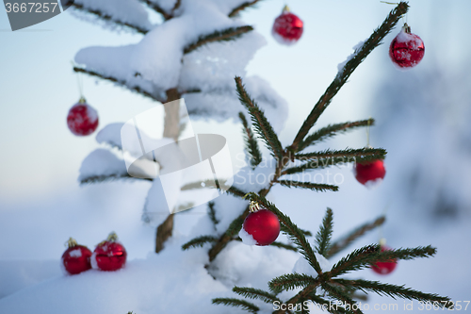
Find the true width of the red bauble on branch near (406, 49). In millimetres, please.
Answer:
59 millimeters.
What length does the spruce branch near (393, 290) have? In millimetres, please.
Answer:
157 millimeters.
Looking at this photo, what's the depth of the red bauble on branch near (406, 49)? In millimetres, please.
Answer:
580 millimeters.
